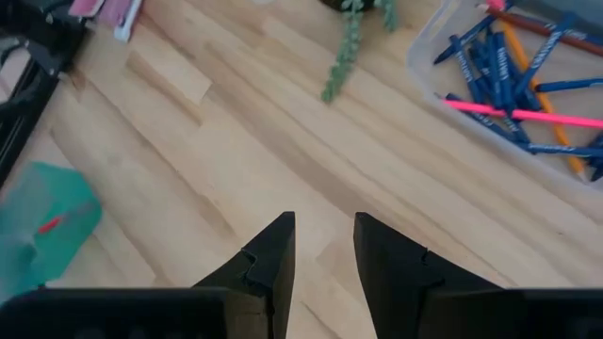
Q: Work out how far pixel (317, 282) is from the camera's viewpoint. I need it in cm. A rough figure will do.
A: 35 centimeters
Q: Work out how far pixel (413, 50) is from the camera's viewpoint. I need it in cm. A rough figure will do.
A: 34 centimeters
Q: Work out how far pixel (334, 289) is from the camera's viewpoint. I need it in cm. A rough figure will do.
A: 35 centimeters
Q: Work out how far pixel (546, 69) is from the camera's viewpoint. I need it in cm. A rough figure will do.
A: 29 centimeters
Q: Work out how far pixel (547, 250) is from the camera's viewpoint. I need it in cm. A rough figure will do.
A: 28 centimeters
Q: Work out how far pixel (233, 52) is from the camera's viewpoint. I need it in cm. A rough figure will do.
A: 43 centimeters
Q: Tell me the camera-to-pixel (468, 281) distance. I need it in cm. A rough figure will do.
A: 6 centimeters
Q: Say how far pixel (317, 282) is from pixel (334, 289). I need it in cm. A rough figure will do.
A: 2 centimeters
